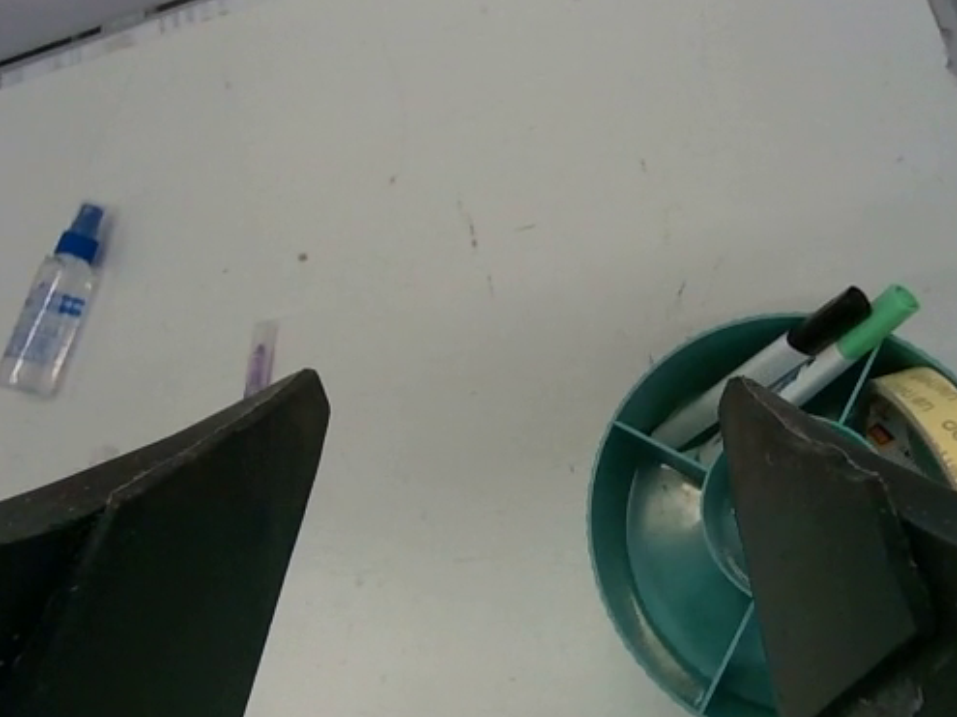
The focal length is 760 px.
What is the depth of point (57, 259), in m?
0.489
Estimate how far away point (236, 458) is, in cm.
11.0
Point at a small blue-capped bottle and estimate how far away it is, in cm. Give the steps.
Position in the image: (51, 308)
Opposite edges: (22, 390), (96, 206)
Size in the image = √((96 − 22)² + (390 − 206)²) = 198 px
Actual size ≈ 12.8 cm
Distance = focal length × actual size / size in the image = 760 × 12.8 / 198 = 49.1 cm
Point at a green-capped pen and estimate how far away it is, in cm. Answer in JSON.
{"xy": [859, 343], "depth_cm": 26.6}
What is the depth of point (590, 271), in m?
0.417
